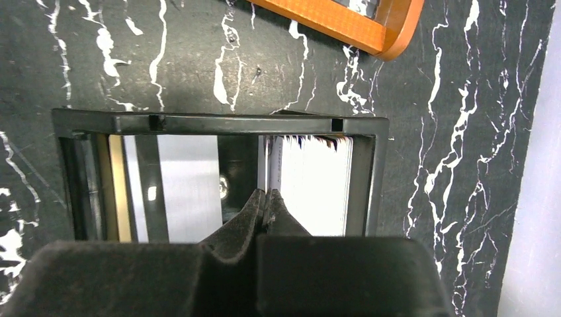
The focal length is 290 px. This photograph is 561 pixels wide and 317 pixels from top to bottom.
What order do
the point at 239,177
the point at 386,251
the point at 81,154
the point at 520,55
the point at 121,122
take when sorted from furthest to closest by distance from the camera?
1. the point at 520,55
2. the point at 239,177
3. the point at 81,154
4. the point at 121,122
5. the point at 386,251

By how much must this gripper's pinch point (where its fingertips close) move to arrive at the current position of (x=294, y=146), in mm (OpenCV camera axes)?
(15, -26, 15)

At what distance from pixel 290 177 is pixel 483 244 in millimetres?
305

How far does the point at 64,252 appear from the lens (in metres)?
0.033

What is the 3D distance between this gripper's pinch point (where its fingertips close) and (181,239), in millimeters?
76

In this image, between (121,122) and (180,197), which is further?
(180,197)

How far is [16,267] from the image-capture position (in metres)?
0.188

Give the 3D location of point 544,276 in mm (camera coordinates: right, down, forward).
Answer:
(330, 144, 356)

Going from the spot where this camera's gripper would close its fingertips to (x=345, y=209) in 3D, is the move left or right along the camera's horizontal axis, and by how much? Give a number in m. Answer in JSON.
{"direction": "right", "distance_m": 0.047}

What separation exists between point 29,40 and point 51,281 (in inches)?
7.84

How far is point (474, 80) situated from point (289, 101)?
7.67 inches

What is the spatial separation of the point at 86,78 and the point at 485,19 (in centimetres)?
33.9

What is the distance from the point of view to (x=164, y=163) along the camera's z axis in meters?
0.172

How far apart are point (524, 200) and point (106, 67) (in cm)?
45.4

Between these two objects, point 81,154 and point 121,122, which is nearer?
point 121,122

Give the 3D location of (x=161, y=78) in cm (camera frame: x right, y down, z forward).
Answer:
(-8.0, -5.6, 19.2)

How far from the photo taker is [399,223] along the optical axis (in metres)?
0.288

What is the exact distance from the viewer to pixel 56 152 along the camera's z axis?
0.181 m

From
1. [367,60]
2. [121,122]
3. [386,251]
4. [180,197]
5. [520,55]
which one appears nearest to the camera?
[386,251]

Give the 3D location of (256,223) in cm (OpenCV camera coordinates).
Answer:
(-0.8, 2.1, 9.5)

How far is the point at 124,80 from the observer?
18.5 centimetres

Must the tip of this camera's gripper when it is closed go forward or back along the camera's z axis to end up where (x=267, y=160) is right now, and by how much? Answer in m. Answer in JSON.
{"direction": "forward", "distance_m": 0.025}

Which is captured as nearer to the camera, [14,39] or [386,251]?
[386,251]

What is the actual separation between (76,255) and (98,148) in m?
0.143

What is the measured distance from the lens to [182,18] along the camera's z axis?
18.8 centimetres

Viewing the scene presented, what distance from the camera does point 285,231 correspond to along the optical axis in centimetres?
8.7

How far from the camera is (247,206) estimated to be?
114 mm
